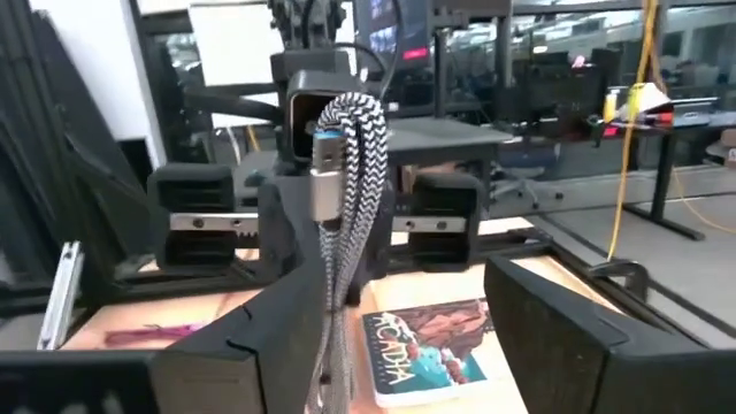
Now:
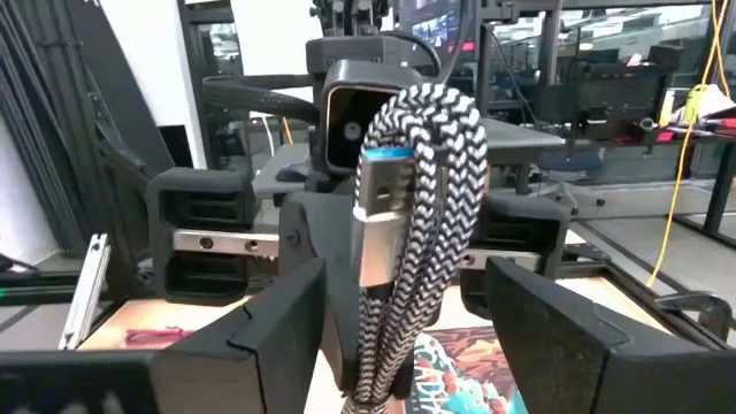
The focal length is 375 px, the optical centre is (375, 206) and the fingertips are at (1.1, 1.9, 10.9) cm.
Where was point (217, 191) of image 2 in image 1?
[206, 179]
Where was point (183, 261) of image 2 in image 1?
[178, 241]
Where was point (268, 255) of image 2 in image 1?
[249, 231]
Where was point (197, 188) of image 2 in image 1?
[189, 177]
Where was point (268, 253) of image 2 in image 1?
[249, 229]
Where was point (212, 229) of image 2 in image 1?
[202, 211]
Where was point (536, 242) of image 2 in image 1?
[463, 209]
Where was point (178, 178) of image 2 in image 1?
[172, 171]
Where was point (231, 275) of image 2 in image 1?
[220, 251]
